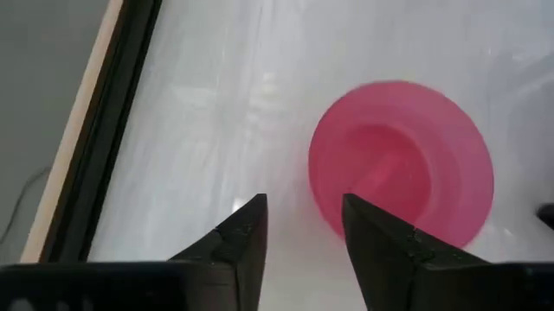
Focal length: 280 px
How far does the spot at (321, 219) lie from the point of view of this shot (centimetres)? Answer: Close to 22 centimetres.
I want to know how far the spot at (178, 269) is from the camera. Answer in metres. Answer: Depth: 0.03 metres.
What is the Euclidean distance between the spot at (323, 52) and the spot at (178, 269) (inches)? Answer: Straight line: 10 inches.
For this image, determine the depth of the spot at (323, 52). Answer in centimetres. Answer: 25 centimetres.
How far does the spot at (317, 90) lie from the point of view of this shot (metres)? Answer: Estimated at 0.24 metres.
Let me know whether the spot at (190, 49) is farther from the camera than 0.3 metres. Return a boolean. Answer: false
